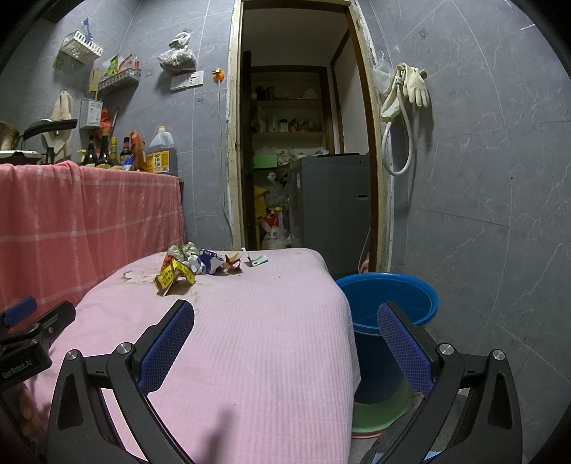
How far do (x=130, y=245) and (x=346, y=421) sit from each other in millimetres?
603

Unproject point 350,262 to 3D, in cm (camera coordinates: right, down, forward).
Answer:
(45.1, 16.2, 140.9)

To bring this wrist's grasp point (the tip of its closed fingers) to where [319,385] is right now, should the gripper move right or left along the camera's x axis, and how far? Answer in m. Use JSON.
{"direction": "right", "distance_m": 0.030}

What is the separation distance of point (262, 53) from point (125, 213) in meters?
2.134

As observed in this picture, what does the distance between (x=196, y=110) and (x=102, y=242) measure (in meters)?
0.744

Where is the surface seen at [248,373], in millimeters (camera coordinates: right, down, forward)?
(-30, 118, 163)

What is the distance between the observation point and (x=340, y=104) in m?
1.803

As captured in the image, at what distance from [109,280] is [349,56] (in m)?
2.090

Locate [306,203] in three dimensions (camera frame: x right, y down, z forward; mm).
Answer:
(141, -202, 1300)

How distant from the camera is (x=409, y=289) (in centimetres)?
48.7

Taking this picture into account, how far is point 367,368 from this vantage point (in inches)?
14.30

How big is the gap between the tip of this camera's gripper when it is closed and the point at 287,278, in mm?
217

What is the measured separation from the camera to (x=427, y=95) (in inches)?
23.77

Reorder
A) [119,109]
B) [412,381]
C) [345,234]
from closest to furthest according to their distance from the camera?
[412,381] < [119,109] < [345,234]

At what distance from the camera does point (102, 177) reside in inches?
14.03

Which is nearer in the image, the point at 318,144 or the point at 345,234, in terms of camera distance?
the point at 345,234

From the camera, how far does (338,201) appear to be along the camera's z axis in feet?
4.330

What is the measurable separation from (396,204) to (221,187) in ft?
2.690

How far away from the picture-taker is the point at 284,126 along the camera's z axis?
205.8 centimetres

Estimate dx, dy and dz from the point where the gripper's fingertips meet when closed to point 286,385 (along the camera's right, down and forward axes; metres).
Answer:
(0.002, 0.087, 0.025)

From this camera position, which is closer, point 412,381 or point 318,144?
point 412,381

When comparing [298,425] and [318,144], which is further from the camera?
[318,144]

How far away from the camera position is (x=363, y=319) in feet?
1.883

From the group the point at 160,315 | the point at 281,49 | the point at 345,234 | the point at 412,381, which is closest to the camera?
the point at 412,381

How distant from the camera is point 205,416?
0.370 feet

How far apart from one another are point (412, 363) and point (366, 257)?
4.642 feet

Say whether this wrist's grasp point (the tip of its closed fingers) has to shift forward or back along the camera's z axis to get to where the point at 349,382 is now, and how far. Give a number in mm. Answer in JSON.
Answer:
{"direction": "forward", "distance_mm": 41}
